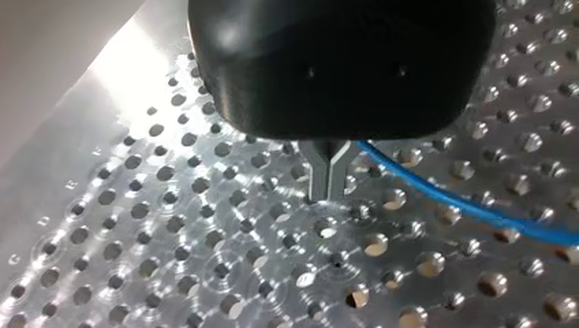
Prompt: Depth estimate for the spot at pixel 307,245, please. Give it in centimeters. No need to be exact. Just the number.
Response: 16

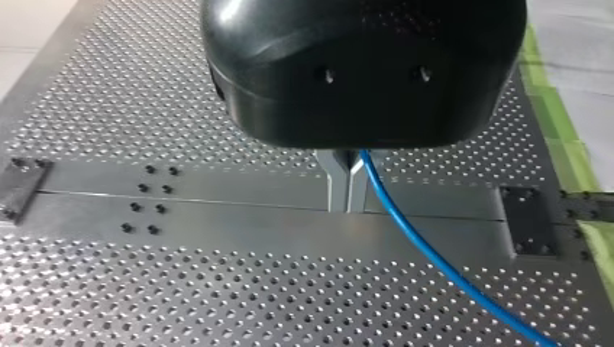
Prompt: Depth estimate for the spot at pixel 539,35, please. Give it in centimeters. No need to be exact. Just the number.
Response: 79

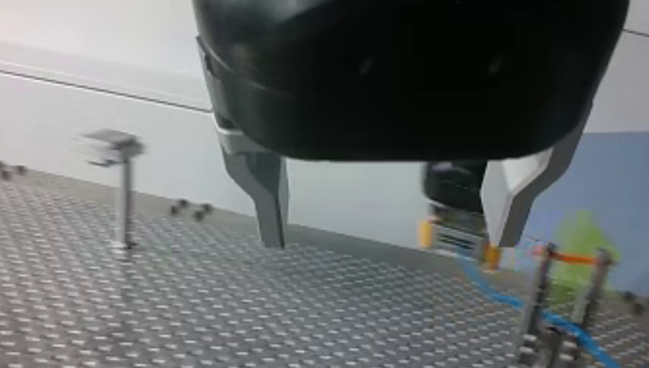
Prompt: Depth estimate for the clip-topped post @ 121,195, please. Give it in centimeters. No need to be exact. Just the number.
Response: 57

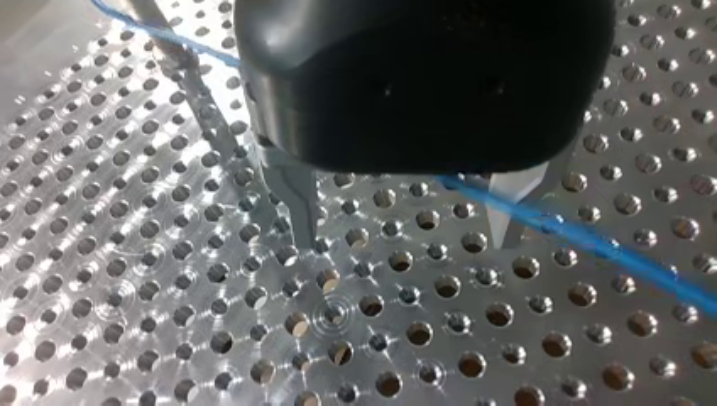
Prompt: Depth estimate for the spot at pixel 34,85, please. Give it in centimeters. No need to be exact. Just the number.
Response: 27

